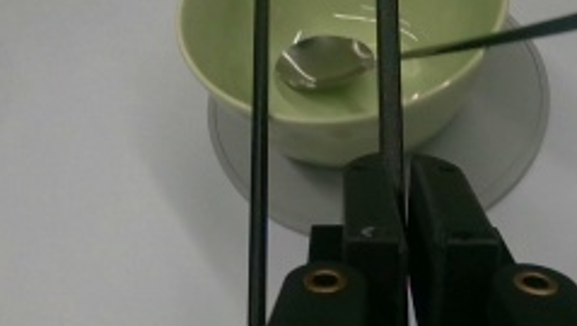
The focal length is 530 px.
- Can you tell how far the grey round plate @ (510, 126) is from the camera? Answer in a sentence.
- Along the camera's viewing axis, the grey round plate @ (510, 126) is 22.3cm out.
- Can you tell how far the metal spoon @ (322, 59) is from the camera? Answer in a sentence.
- Along the camera's viewing axis, the metal spoon @ (322, 59) is 23.9cm out.
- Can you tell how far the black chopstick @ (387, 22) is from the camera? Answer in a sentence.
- Along the camera's viewing axis, the black chopstick @ (387, 22) is 11.7cm out.
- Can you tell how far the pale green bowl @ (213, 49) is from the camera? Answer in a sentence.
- Along the camera's viewing axis, the pale green bowl @ (213, 49) is 21.4cm out.
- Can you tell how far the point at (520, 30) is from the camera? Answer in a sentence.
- Along the camera's viewing axis, the point at (520, 30) is 15.2cm out.
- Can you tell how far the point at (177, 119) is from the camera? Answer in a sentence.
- Along the camera's viewing axis, the point at (177, 119) is 26.6cm out.
